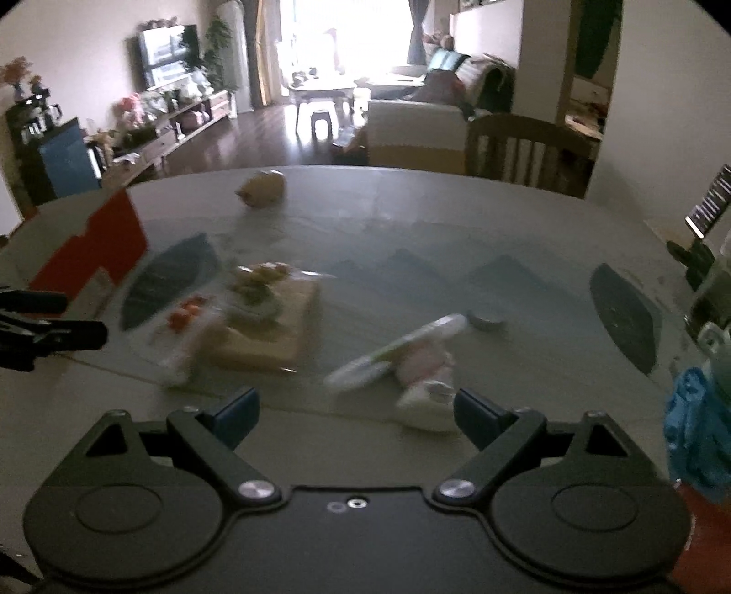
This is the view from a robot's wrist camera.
Quick check: how far is the surface at (487, 312) from the surface at (146, 404)?
(A) 0.162 metres
(B) 0.346 metres
(C) 0.076 metres
(D) 0.036 metres
Answer:
B
Check whether the surface at (301, 404) lies at a greater depth than the surface at (254, 54).
(A) Yes
(B) No
Answer:
B
distance from camera to the surface at (338, 345)?
(A) 0.504 metres
(B) 0.317 metres
Answer:
B
Tell me how far into the scene the surface at (146, 404) sits, measured from the camera.
(A) 0.442 metres
(B) 0.164 metres
(C) 0.270 metres
Answer:
C
Checking: how far is the surface at (338, 345) from the surface at (105, 108)?
(A) 6.760 metres
(B) 3.353 metres
Answer:
B
how far away is the surface at (254, 54) from the surface at (591, 123)
(A) 4.309 metres
(B) 1.995 metres
Answer:
A
Which is nearer in depth, the surface at (105, 108) or the surface at (591, 123)?
(A) the surface at (105, 108)
(B) the surface at (591, 123)
Answer:
A
